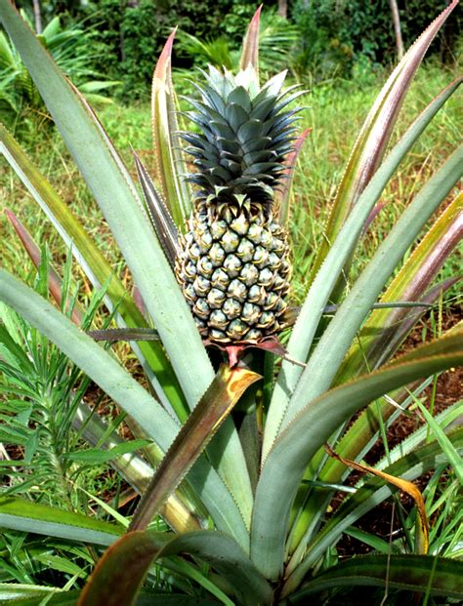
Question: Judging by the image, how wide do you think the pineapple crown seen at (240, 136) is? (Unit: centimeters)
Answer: 11.8 centimetres.

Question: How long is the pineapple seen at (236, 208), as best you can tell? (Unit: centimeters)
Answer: 29.7 centimetres.

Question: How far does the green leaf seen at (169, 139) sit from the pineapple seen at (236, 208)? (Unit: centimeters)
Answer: 22.4 centimetres.

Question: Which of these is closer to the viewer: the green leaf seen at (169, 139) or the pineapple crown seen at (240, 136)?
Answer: The pineapple crown.

